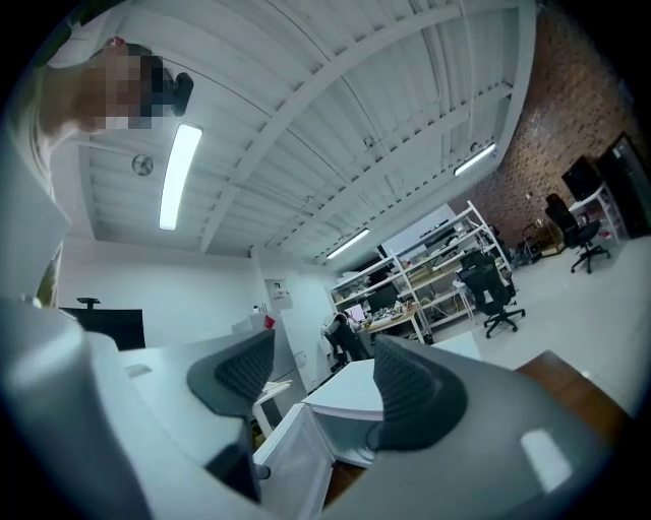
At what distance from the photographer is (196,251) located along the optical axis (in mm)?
2282

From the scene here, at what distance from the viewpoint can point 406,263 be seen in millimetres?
3094

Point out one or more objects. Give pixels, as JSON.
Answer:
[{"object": "microwave", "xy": [376, 391]}]

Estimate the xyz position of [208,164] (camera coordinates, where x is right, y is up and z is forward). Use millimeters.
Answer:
(-1361, 1128, 1369)

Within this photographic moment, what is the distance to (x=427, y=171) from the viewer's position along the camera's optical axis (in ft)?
8.83

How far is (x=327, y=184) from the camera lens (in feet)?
7.86

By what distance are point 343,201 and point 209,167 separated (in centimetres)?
218.8

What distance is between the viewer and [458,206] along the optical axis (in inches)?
119.96

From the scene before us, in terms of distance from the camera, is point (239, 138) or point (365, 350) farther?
point (365, 350)

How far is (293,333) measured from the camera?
2716 mm

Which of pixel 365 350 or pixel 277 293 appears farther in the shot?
pixel 277 293

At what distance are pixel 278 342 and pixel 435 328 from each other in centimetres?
291.0

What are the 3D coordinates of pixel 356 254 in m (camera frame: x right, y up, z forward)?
(0.893, 0.171, 4.288)

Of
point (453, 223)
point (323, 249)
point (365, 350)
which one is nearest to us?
point (365, 350)

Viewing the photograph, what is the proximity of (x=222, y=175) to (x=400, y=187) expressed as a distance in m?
3.28

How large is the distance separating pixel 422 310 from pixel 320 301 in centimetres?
225.8

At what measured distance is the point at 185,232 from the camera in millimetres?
1981

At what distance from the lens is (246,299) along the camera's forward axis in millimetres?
2593
